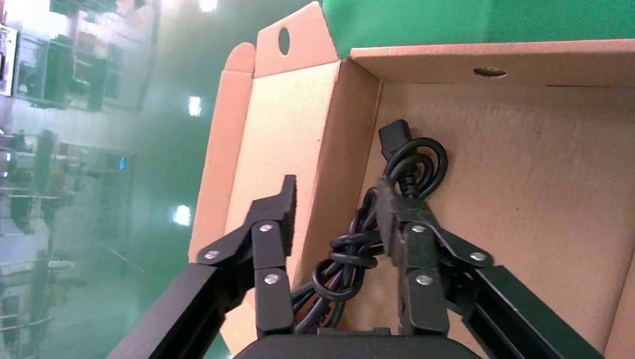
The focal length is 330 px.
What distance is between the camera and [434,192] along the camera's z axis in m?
0.229

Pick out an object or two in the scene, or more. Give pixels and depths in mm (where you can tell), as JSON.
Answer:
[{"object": "box floor", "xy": [524, 186], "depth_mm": 197}, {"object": "power cord", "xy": [408, 161]}]

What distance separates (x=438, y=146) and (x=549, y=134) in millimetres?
62

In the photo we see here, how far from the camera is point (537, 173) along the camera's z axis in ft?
0.634

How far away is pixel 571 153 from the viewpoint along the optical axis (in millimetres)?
183

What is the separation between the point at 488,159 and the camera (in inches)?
8.24

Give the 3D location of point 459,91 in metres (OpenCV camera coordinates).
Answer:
(0.097, -0.063, 0.222)

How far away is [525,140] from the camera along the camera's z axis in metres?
0.197

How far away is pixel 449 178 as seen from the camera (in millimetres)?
224

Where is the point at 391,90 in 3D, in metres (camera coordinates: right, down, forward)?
(0.057, -0.074, 0.256)

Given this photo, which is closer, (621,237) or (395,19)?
(621,237)

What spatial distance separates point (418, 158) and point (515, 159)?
5.8 cm

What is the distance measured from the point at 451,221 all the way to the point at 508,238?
3.5 cm

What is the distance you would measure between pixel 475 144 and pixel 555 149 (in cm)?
4.3

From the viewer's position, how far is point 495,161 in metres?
0.207

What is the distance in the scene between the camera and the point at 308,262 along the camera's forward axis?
0.802 ft
